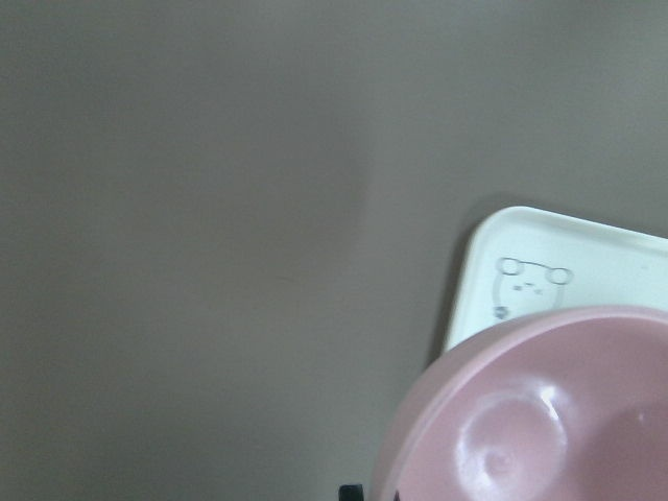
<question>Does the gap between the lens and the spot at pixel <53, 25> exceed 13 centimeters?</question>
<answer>Yes.</answer>
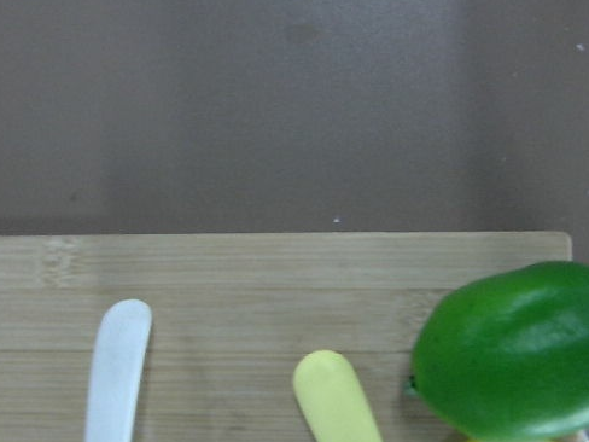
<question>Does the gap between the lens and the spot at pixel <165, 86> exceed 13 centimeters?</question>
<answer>Yes.</answer>
